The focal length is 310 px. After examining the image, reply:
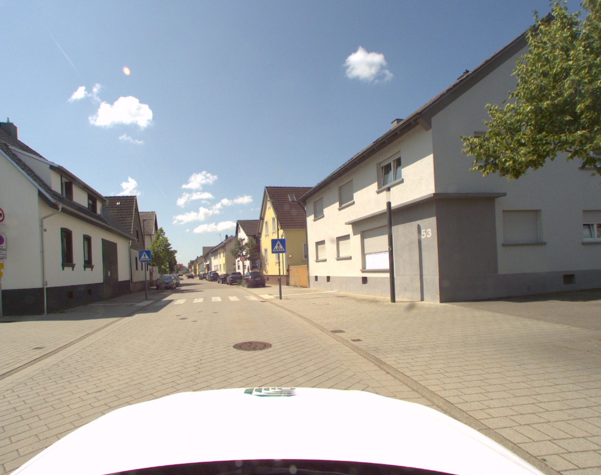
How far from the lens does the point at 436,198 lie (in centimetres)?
1187

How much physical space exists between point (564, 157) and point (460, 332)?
3569 mm

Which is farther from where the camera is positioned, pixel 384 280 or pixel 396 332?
pixel 384 280

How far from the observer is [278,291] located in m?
21.9

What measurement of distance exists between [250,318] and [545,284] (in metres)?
11.3

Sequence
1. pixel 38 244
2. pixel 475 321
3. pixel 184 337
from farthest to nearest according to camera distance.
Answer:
pixel 38 244 > pixel 475 321 > pixel 184 337

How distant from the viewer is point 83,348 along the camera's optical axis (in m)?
6.15

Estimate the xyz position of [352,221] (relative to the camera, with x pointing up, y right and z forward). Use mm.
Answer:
(752, 2586, 16850)

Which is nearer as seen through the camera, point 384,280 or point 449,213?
point 449,213

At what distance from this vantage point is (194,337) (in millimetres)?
6823

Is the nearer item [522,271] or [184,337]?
[184,337]

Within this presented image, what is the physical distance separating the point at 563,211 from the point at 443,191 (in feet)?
17.3

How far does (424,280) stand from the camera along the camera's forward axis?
12416 millimetres

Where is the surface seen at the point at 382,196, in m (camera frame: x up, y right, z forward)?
(1.79, 3.62, 15.03)

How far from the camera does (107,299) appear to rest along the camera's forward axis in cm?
1932

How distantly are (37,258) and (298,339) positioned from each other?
11.7 meters

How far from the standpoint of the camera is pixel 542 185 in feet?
43.8

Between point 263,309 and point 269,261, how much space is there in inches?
822

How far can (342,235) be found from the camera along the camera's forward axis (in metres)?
18.9

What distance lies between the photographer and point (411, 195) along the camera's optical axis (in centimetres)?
1315

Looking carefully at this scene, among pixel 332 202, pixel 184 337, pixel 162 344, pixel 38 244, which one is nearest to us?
pixel 162 344

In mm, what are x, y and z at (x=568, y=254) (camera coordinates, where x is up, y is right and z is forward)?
(-735, 10224, 13409)

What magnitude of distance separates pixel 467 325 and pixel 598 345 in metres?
2.27
